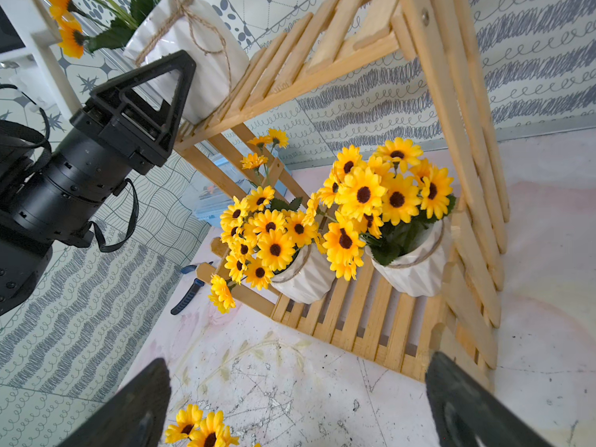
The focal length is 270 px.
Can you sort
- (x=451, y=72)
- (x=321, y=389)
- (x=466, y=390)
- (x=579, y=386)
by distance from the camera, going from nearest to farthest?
1. (x=466, y=390)
2. (x=451, y=72)
3. (x=579, y=386)
4. (x=321, y=389)

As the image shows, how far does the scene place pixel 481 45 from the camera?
1.056 ft

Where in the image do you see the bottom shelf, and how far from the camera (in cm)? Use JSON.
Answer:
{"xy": [366, 327], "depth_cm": 32.6}

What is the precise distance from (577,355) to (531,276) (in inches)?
2.76

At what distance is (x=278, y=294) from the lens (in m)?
0.46

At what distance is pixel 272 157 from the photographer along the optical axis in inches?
15.01

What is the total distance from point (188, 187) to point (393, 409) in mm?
721

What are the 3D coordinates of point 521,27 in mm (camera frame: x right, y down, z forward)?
(247, -202, 292)

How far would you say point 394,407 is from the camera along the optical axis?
285mm

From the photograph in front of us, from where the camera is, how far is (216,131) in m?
0.23

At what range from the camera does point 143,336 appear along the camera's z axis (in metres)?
0.72

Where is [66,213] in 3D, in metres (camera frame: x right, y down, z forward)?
(-0.214, -0.009, 0.241)

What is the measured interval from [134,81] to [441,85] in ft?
0.71

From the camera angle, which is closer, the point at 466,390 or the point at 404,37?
the point at 466,390

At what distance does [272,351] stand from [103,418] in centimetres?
37.7

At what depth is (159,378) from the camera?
9.1cm

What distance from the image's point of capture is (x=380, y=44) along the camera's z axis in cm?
12.6

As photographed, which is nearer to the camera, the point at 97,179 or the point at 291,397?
the point at 97,179
